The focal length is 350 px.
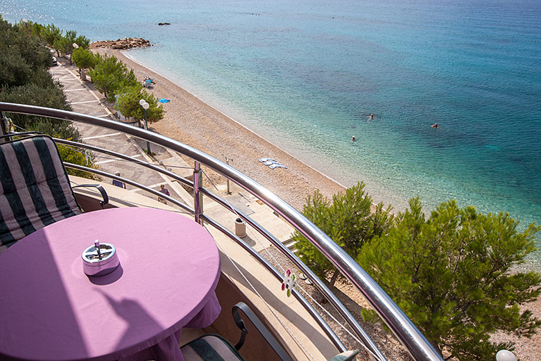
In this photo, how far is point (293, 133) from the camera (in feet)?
99.8

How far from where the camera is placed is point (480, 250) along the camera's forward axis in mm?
9227

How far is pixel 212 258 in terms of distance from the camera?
201 centimetres

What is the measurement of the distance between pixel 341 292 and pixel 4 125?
11.0 metres

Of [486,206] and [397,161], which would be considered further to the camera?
[397,161]

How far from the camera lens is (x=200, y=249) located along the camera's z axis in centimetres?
209

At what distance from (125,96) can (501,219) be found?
20.6 metres

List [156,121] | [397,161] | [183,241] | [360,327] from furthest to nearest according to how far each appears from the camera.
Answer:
1. [397,161]
2. [156,121]
3. [183,241]
4. [360,327]

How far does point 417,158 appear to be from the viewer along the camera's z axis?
93.4ft

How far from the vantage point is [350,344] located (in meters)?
10.0

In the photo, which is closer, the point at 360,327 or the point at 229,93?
the point at 360,327

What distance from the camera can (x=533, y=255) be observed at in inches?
715

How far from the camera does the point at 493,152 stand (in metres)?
31.7

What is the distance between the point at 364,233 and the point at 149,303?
37.6 feet

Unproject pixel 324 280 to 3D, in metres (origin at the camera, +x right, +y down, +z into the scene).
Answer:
(1.93, 3.53, 12.41)

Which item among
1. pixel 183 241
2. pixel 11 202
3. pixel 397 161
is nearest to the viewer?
pixel 183 241

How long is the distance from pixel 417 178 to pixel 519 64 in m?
54.9

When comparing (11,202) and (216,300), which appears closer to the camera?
(216,300)

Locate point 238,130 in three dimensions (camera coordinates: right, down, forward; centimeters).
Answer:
(-267, -416, 2900)

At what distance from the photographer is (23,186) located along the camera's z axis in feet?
9.77

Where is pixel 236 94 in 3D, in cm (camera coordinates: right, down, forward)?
(-377, -967, 3922)

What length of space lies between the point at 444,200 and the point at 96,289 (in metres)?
24.8

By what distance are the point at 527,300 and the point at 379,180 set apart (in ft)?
51.1
